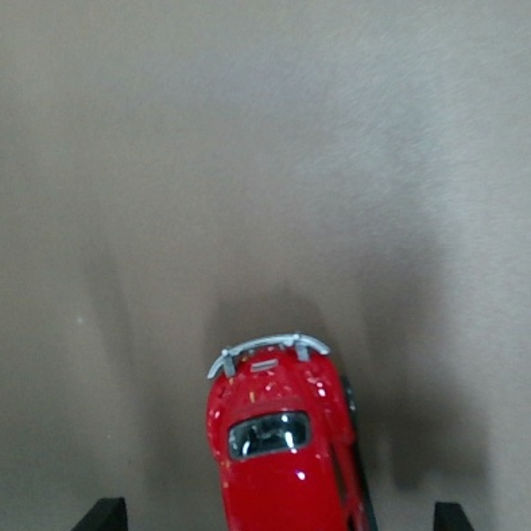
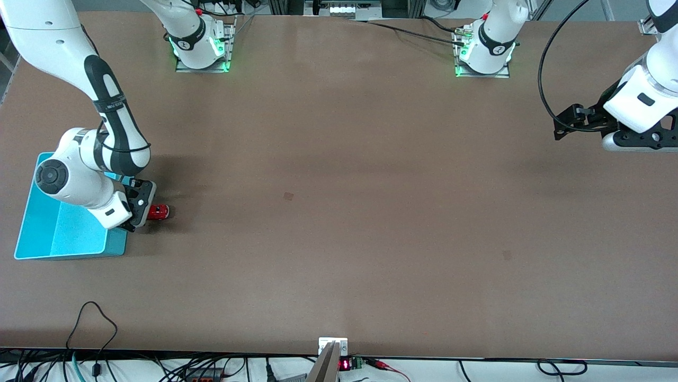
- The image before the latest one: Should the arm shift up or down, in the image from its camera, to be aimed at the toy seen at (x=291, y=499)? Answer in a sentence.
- Shift up.
